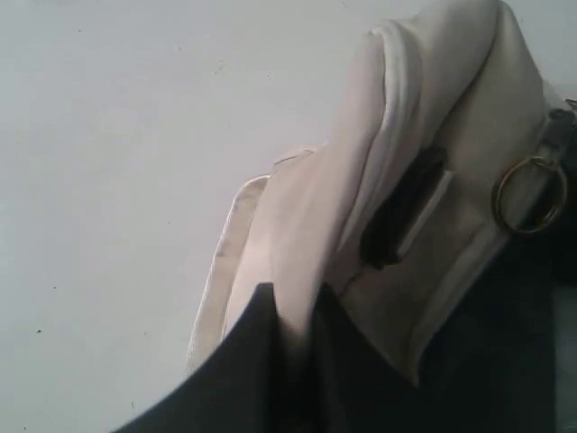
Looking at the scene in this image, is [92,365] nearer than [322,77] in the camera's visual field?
Yes

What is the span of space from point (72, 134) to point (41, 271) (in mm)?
138

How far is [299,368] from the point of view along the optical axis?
93mm

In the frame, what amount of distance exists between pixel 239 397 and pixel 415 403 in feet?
0.09

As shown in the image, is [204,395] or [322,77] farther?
[322,77]

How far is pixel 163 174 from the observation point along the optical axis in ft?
1.26

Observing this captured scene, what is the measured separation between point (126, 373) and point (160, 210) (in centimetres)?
12.5

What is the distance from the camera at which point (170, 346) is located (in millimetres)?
307

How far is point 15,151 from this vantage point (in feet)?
1.28

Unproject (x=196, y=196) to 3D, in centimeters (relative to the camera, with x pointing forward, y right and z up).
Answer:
(37.5, -7.6, 0.0)

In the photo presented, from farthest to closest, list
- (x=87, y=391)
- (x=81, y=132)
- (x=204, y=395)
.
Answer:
1. (x=81, y=132)
2. (x=87, y=391)
3. (x=204, y=395)

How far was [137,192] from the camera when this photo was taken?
37.2cm

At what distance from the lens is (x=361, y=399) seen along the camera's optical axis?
0.220ft

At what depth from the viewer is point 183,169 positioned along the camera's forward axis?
0.39m

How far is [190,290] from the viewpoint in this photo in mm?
328

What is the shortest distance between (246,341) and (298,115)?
36.2 cm

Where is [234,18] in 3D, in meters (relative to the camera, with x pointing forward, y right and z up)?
(0.529, -0.062, 0.211)
